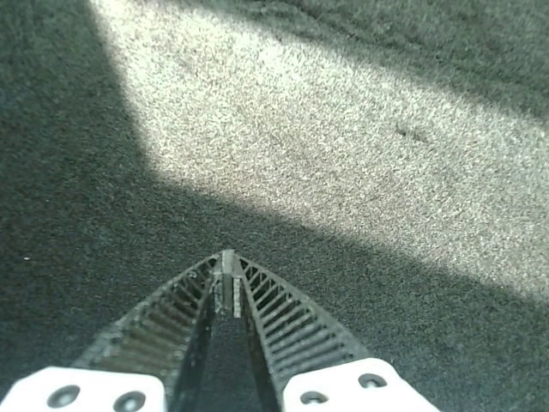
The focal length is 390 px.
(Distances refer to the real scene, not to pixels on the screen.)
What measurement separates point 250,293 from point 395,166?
8.4 cm

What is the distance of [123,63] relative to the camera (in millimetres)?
159

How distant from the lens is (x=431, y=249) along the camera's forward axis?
158 millimetres

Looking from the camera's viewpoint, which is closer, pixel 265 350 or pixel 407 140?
pixel 265 350

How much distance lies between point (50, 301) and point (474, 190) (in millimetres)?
177

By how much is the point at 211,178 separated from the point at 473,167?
0.107 m

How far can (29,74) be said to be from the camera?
16.0 cm

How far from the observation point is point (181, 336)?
3.67 inches

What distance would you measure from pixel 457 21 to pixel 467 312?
11.9 cm

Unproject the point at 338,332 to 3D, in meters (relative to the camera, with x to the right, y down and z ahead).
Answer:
(0.018, 0.032, 0.096)

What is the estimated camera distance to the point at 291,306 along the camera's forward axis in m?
0.107

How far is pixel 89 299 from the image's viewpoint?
0.157m

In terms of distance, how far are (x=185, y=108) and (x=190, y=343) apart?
98 millimetres

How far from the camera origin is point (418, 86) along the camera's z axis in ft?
0.526

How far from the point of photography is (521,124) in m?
0.160

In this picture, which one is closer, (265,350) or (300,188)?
(265,350)

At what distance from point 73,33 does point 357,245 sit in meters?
0.144

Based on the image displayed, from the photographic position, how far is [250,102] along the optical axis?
6.27 inches

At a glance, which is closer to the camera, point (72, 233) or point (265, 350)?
point (265, 350)

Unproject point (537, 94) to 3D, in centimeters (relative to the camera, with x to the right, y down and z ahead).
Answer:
(11.2, -4.3, 16.1)

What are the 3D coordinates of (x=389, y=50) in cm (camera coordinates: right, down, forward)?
(5.1, -6.1, 16.1)
